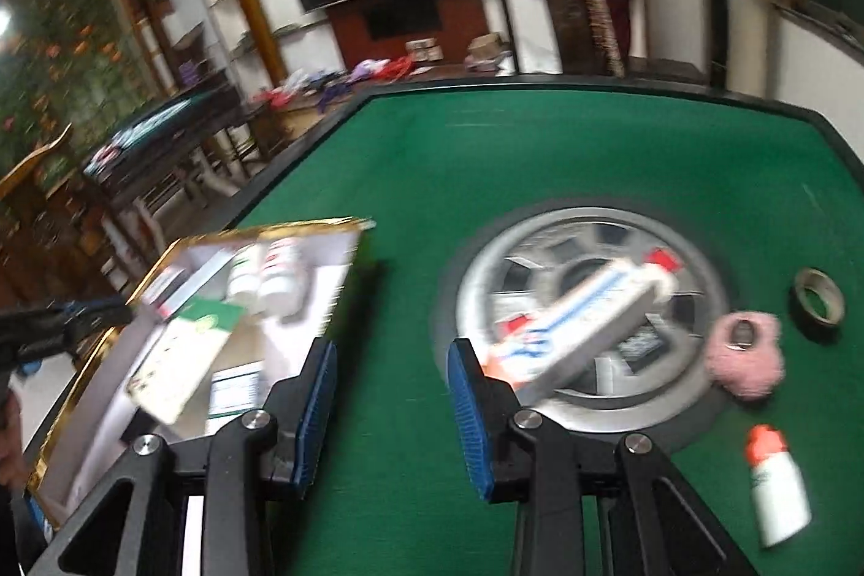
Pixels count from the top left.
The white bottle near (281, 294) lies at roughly 10.7 inches from the camera.
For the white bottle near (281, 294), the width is 1.5 inches.
